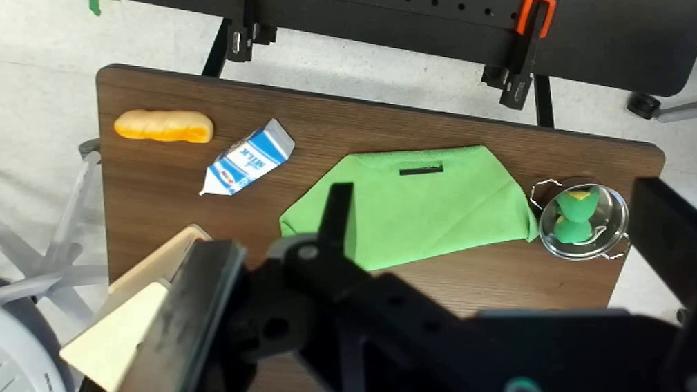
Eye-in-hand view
### I'm curious how wide the blue-and-white milk carton is.
A: 42 mm B: 75 mm
A

### how far away is the black perforated bench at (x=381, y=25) from the camera in this shot
A: 296 mm B: 497 mm C: 177 mm
B

### Along whichever side is longest, how long is the blue-and-white milk carton?
A: 63 mm B: 34 mm C: 213 mm D: 115 mm
D

